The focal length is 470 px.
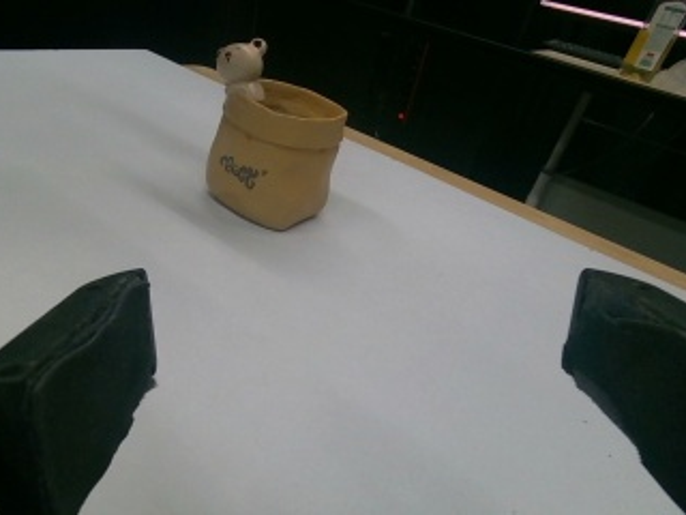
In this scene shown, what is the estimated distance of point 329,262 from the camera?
0.948 feet

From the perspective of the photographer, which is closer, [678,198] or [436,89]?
[678,198]

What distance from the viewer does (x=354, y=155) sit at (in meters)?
0.47

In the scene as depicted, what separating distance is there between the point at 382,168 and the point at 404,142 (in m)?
1.64

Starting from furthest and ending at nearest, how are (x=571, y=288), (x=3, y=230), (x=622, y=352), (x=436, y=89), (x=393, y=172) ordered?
(x=436, y=89)
(x=393, y=172)
(x=571, y=288)
(x=3, y=230)
(x=622, y=352)

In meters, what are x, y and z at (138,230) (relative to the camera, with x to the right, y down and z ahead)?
(-0.121, -0.016, 0.269)

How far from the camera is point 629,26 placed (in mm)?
1344

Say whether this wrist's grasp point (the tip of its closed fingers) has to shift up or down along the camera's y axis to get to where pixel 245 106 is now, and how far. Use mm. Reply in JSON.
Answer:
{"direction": "up", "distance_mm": 96}

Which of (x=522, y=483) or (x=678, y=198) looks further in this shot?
(x=678, y=198)

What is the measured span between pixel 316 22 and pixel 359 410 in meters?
1.86

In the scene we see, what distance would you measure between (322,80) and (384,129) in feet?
1.13

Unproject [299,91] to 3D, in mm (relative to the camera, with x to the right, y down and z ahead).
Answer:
(-31, -115, 322)

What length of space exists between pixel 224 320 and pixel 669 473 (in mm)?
186

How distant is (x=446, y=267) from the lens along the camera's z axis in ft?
1.05

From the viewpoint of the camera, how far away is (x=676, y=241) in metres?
1.51

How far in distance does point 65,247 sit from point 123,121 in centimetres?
20.3

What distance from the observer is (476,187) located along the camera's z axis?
52.6cm

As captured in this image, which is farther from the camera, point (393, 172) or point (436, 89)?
point (436, 89)

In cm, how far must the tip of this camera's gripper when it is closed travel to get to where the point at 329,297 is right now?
14.8

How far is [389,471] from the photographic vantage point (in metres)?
0.18

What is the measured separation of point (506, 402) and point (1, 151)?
35.3 centimetres

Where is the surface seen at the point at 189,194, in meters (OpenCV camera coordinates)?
(-0.107, -0.044, 0.319)

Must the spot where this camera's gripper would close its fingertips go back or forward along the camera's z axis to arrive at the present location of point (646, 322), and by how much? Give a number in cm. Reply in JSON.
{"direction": "back", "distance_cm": 3.7}

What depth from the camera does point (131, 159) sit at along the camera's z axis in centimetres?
34.2

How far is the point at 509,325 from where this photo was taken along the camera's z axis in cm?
27.9

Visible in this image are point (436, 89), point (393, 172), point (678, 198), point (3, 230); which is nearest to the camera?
point (3, 230)

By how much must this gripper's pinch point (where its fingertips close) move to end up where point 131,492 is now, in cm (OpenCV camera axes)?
(-7.2, 7.0, 3.4)
